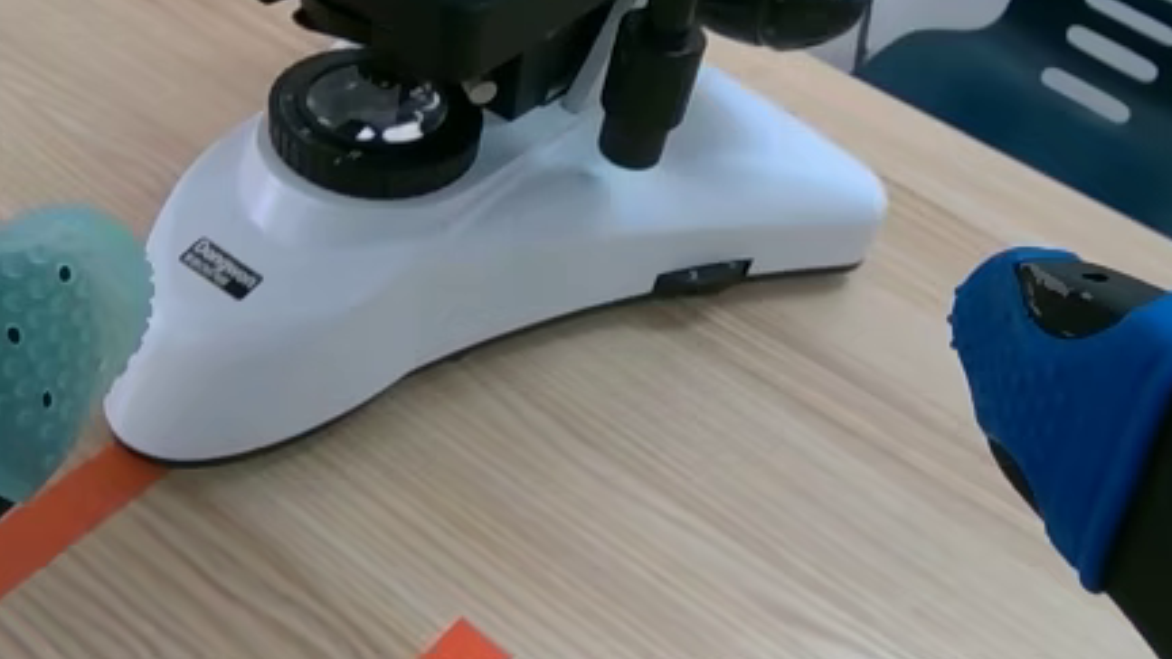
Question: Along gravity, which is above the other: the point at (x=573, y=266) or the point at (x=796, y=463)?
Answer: The point at (x=573, y=266).

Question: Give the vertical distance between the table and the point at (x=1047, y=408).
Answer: 8.4 inches.

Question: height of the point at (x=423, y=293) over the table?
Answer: 1.9 inches.

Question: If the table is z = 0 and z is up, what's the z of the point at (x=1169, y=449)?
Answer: 8.8 inches.

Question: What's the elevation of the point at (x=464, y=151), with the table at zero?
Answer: 3.2 inches.

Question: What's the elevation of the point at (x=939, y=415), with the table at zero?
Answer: 0.0 inches.

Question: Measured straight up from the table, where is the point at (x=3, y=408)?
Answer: 7.8 inches.

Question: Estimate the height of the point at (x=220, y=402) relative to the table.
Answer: 1.3 inches.

